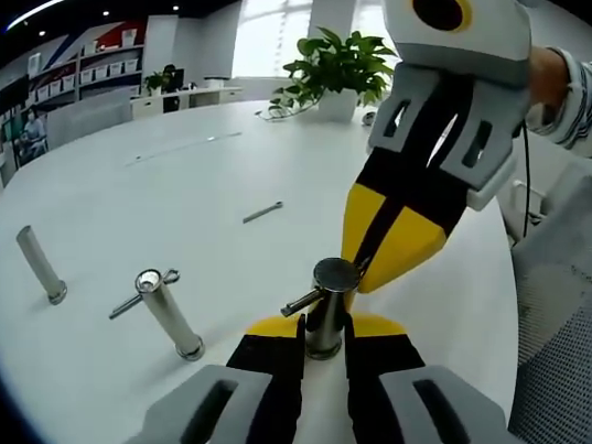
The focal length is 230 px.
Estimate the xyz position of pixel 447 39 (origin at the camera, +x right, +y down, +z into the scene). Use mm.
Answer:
(66, -83, 64)

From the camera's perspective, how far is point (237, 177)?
312 mm

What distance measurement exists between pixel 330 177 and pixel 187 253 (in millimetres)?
228

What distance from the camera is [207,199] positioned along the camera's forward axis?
10.16 inches

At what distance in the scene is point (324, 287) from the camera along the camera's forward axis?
90 millimetres

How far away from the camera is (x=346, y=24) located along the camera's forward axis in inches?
74.21

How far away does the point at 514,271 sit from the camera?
0.626 ft

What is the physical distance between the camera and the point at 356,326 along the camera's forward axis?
0.297 feet

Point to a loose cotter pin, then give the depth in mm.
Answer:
(264, 212), 243 mm

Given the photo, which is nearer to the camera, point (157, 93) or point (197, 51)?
point (157, 93)

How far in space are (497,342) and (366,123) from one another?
84.8cm

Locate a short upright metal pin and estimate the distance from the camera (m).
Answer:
(327, 312), 0.098 m

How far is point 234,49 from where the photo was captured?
10.320 feet

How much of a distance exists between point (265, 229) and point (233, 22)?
4585mm

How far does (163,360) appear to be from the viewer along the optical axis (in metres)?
0.10

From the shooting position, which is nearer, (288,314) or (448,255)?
(288,314)

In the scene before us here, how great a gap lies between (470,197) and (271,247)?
0.16m

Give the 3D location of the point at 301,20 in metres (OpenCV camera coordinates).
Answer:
(-0.015, -2.672, 2.251)

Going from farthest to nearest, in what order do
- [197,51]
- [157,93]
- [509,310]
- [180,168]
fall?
1. [197,51]
2. [157,93]
3. [180,168]
4. [509,310]
